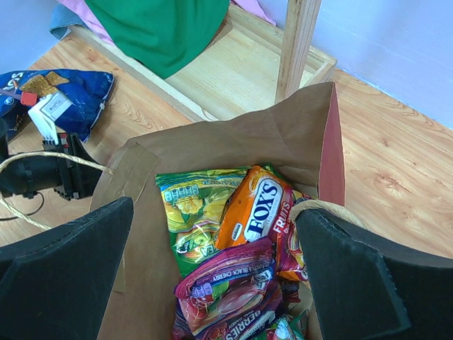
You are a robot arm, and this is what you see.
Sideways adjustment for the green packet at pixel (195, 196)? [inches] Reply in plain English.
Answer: Centering the tool tip on the green packet at pixel (195, 196) calls for a sideways translation of 1.1 inches to the left.
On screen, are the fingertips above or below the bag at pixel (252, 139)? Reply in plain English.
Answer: The fingertips appear below the bag at pixel (252, 139) in the photo.
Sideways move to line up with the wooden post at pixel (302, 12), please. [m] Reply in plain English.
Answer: Taken left-right from the claw, the wooden post at pixel (302, 12) is located 0.089 meters to the right.
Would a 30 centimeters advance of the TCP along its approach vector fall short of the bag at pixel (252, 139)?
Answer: no
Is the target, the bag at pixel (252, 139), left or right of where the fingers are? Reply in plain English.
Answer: Aligning the TCP with the bag at pixel (252, 139) requires a shift to the right.
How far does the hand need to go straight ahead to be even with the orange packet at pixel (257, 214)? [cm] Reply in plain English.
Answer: In the pointing direction, the distance still to close between the jaws and the orange packet at pixel (257, 214) is 10.0 centimeters.
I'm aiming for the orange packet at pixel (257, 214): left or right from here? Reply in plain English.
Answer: The lateral correction needed for the orange packet at pixel (257, 214) is to the right.
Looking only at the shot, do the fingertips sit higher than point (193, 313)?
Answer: Yes.
